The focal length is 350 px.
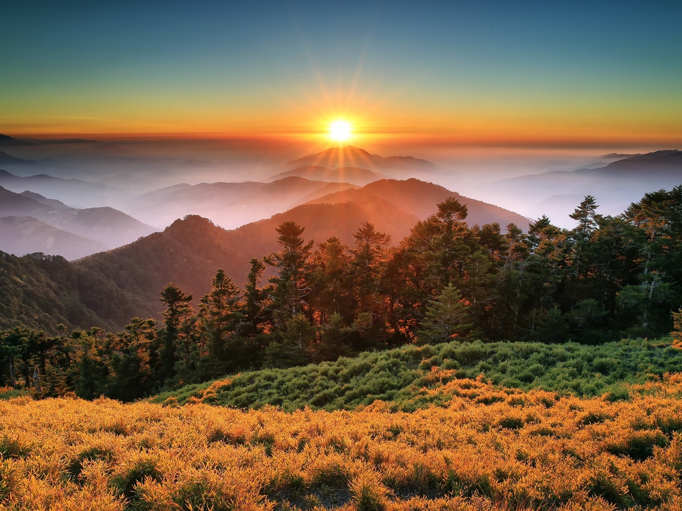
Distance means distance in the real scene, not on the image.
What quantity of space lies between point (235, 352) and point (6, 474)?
87.0ft

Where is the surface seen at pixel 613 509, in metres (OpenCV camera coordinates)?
(4.43, 4.16, 5.84)

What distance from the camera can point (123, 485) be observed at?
5.63m

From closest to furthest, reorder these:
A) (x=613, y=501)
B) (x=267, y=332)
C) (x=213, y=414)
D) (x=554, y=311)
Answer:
(x=613, y=501) → (x=213, y=414) → (x=554, y=311) → (x=267, y=332)

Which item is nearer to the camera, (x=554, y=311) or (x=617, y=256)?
(x=554, y=311)

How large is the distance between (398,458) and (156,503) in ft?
14.5

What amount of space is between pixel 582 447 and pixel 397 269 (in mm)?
28650

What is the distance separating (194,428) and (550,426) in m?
9.30

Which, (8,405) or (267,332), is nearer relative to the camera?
(8,405)

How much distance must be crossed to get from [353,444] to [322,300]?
24.8 metres

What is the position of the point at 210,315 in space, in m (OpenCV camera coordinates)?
(-12.89, 5.89, 33.45)

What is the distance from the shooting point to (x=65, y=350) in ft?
160

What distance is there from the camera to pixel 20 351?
41757 millimetres

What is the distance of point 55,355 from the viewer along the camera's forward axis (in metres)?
49.8

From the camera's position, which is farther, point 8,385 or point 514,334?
point 8,385

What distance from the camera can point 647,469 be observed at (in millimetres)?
6869

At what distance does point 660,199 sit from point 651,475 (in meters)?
36.3

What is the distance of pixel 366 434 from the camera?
27.7ft

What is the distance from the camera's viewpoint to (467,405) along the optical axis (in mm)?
12522

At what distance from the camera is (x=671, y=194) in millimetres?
31242

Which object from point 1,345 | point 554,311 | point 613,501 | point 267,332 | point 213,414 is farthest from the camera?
point 1,345

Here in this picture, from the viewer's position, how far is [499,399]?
528 inches

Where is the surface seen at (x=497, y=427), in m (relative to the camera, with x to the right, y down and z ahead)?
(4.39, 4.87, 9.99)
